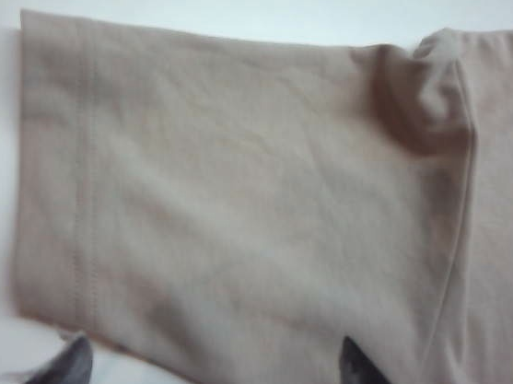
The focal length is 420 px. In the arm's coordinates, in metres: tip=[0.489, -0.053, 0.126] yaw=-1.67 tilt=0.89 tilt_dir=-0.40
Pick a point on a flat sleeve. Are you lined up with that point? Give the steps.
Flat sleeve: pixel (227, 193)
Where the gripper would land if lowered vertically: (157, 339)
Offset right in the image ≈ 0.024 m
Offset up in the image ≈ 0.063 m
Image right, in the arm's axes = (cos(yaw), sin(yaw)) = (cos(-1.67), sin(-1.67)) = (-0.099, -0.995)
Image up, in the arm's axes = (-sin(yaw), cos(yaw)) = (0.995, -0.099)
Move = offset right · image right + offset up · image up = 0.024 · (-0.099, -0.995) + 0.063 · (0.995, -0.099) = (0.060, -0.030) m
Goal = tip + move = (0.489, -0.053) + (0.060, -0.030) = (0.549, -0.083) m
Distance to move = √(0.060² + (-0.030)²) = 0.067 m
Lined up (within 0.02 m)? 0.067 ≥ 0.02, so no
